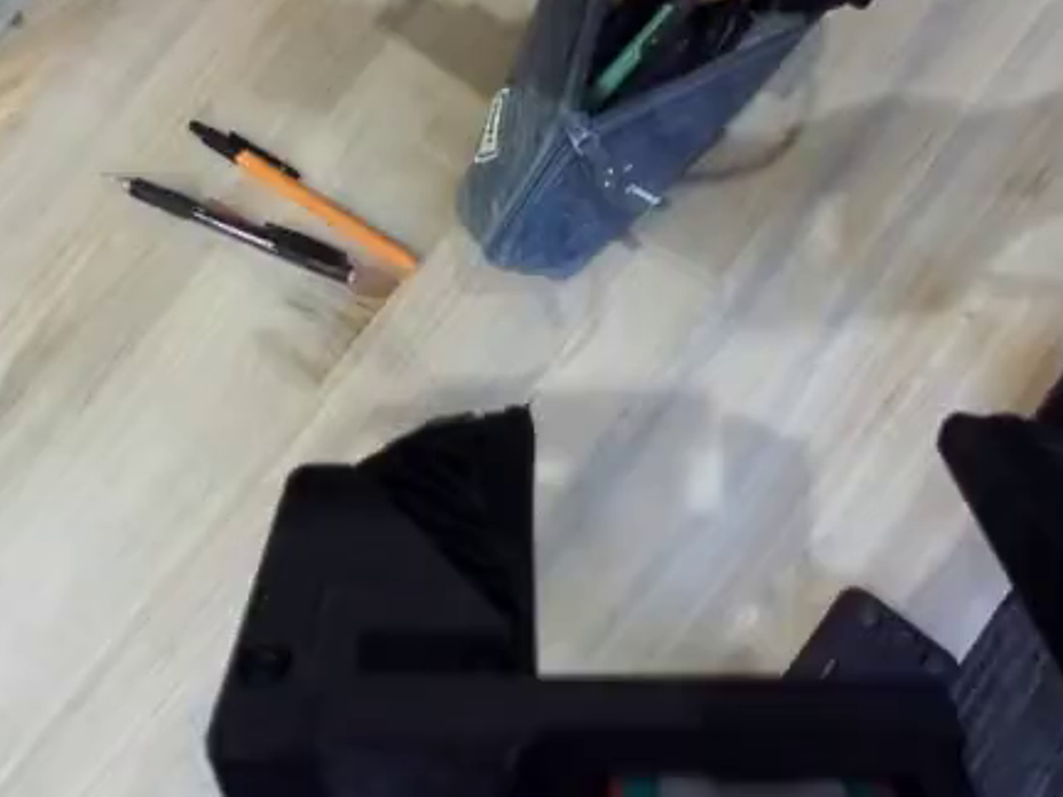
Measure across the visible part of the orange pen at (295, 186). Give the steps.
True size ~ 14.5 cm
Opposite edges: (192, 120), (416, 264)
Size in the image = sqrt((416 - 192)**2 + (264 - 120)**2) = 266 px
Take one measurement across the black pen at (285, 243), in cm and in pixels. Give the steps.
True size ~ 15.5 cm
Opposite edges: (125, 177), (393, 289)
Size in the image = sqrt((393 - 125)**2 + (289 - 177)**2) = 290 px
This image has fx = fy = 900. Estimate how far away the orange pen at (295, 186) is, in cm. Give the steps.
Depth = focal length * true size / size in the image = 900 * 14.5 / 266 = 49.1 cm
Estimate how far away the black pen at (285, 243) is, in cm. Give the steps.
Depth = focal length * true size / size in the image = 900 * 15.5 / 290 = 48.1 cm
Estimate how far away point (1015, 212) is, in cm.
49.8
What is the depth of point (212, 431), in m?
0.475
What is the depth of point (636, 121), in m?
0.404
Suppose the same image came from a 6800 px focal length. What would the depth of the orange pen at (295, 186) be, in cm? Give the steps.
Depth = focal length * true size / size in the image = 6800 * 14.5 / 266 = 370.7 cm
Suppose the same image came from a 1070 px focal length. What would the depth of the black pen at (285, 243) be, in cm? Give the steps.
Depth = focal length * true size / size in the image = 1070 * 15.5 / 290 = 57.2 cm
